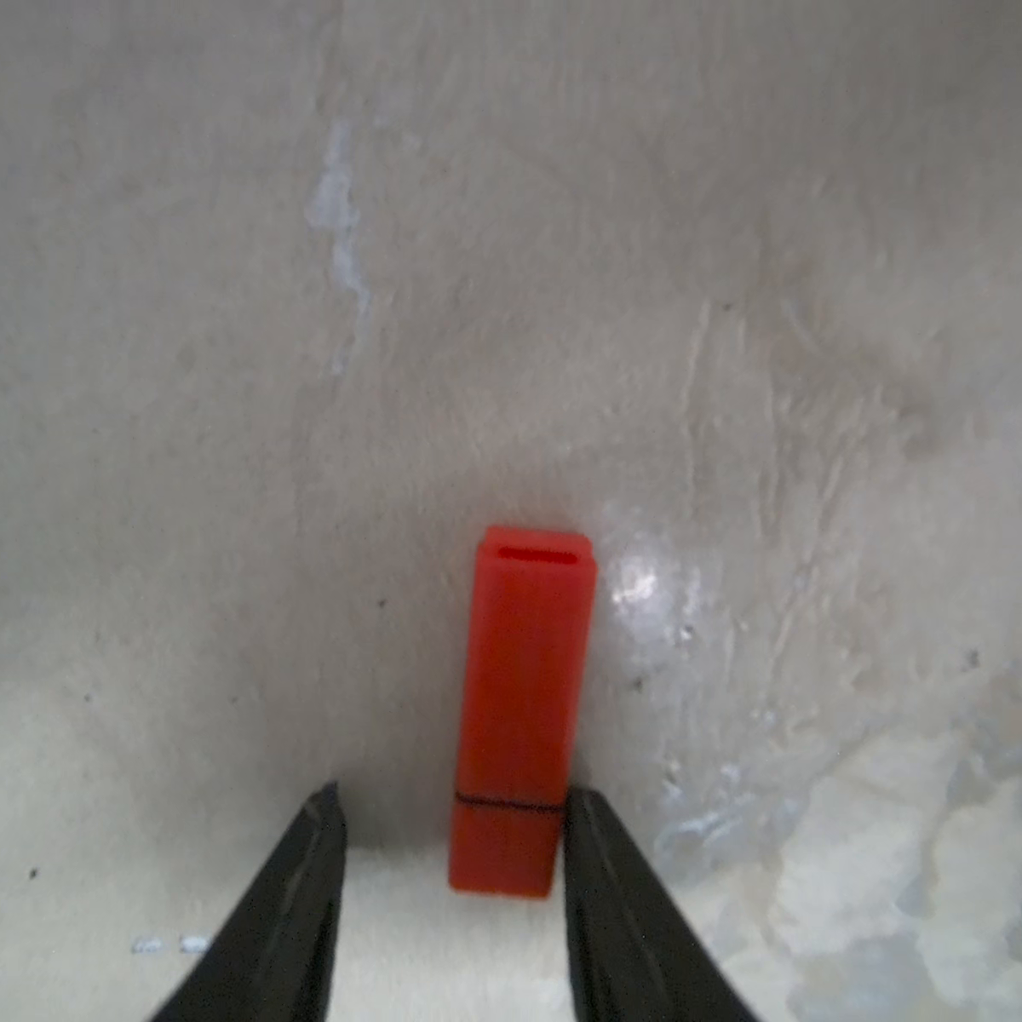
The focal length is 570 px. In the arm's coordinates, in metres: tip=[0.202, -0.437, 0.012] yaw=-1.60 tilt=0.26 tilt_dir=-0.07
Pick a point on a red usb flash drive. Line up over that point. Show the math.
Red usb flash drive: pixel (520, 708)
Going straight down, the gripper lands at: (463, 820)
Gap right in the image ≈ 0.008 m
Gap up in the image ≈ 0.025 m
Image right, in the arm's axes = (cos(yaw), sin(yaw)) = (cos(-1.60), sin(-1.60)) = (-0.029, -1.000)
Image up, in the arm's axes = (-sin(yaw), cos(yaw)) = (1.000, -0.029)
Move = gap right * image right + gap up * image up = 0.008 * (-0.029, -1.000) + 0.025 * (1.000, -0.029) = (0.025, -0.009) m
Goal = tip + move = (0.202, -0.437) + (0.025, -0.009) = (0.227, -0.446) m
Distance to move = sqrt(0.025^2 + (-0.009)^2) = 0.027 m
Lined up before the move (within 0.02 m)? 0.027 >= 0.02, so no
